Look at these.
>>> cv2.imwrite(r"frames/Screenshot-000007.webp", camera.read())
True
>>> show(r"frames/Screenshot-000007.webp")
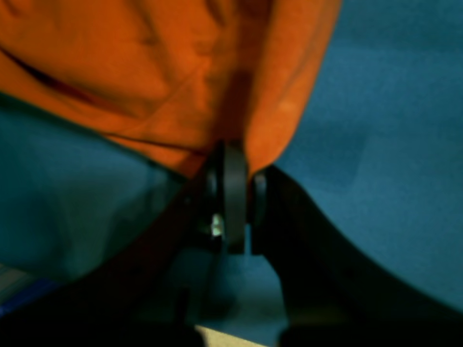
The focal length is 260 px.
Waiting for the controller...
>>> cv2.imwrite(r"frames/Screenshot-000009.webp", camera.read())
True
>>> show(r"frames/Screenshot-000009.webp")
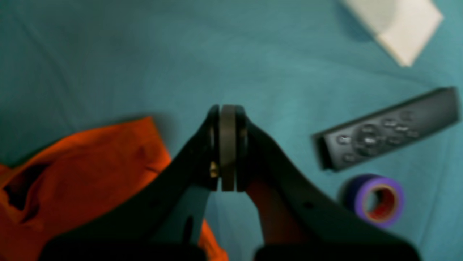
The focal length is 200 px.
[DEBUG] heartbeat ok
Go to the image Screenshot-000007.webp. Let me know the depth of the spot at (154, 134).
12.3 centimeters
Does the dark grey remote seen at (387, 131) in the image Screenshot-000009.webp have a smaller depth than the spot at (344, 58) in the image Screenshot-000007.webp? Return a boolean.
False
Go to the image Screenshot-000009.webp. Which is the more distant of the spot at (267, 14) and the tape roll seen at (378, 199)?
The tape roll seen at (378, 199)
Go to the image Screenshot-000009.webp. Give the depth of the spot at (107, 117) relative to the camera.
16.4 centimeters
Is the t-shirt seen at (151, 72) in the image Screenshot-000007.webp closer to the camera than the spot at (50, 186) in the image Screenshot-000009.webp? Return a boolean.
True
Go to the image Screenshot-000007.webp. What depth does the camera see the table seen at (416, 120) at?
10.5 centimeters
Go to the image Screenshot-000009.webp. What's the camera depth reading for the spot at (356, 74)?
19.3 centimeters
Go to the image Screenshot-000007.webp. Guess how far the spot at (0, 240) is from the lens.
18.9 centimeters
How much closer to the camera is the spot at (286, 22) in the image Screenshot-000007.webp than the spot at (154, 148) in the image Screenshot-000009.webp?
8.1 centimeters
